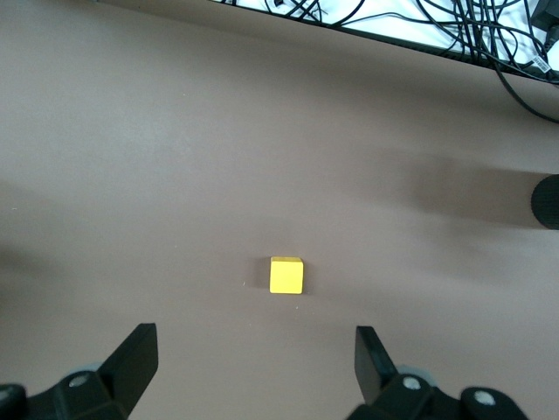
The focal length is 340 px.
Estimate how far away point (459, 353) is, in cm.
58.0
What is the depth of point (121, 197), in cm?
56.7
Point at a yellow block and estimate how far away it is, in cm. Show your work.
Location: (286, 269)
Opposite edges: (286, 257), (286, 293)
Size in pixels = 293 - 257 = 36 px
True size ≈ 5.5 cm
Distance = focal length × true size / size in pixels = 340 × 5.5 / 36 = 51.9 cm
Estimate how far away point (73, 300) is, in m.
0.569
